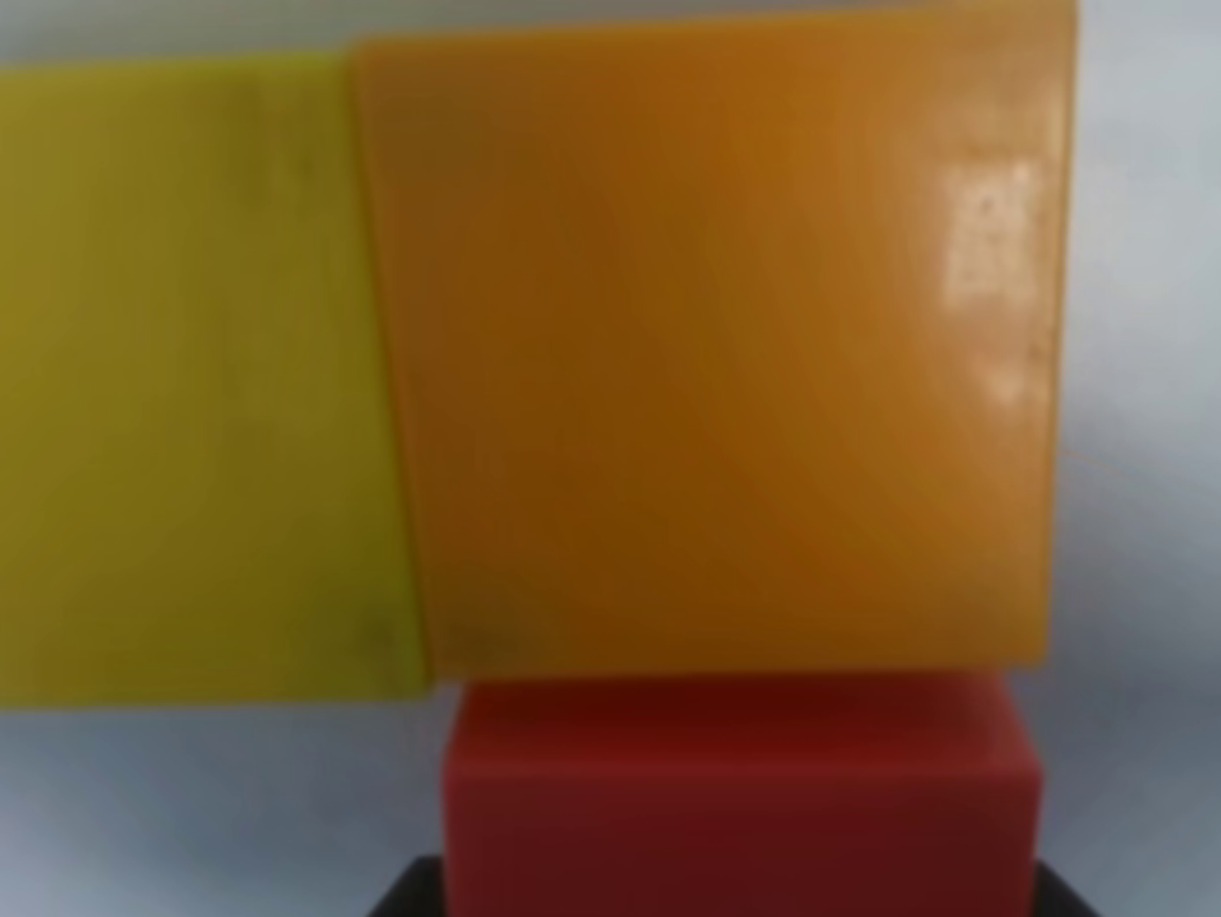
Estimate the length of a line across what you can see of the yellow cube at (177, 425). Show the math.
Physical span ≈ 4.1 cm
Edge pixels: (166, 62), (186, 703)
Span in pixels = √((186 − 166)² + (703 − 62)²) = 641 px
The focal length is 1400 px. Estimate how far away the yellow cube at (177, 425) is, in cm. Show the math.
Distance = focal length × physical span ÷ span in pixels = 1400 × 4.1 ÷ 641 = 9.0 cm
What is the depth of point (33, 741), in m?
0.14
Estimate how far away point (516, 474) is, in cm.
8.9
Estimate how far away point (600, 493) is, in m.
0.09
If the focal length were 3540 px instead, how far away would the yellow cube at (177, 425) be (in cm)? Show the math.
Distance = focal length × physical span ÷ span in pixels = 3540 × 4.1 ÷ 641 = 22.6 cm
